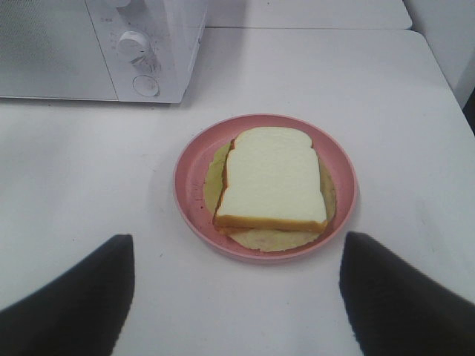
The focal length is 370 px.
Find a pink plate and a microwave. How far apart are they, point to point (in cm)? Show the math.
Pink plate: at (197, 156), depth ≈ 46.8 cm
Microwave: at (82, 50), depth ≈ 48.3 cm
Gap in the image plane ≈ 20.3 cm
Depth gap = 48.3 - 46.8 = 1.5 cm
Total distance = sqrt(gap in the image plane^2 + depth gap^2) = sqrt(20.3^2 + 1.5^2) = 20.4 cm
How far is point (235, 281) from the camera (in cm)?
37.5
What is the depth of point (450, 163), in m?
0.475
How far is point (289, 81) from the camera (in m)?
0.596
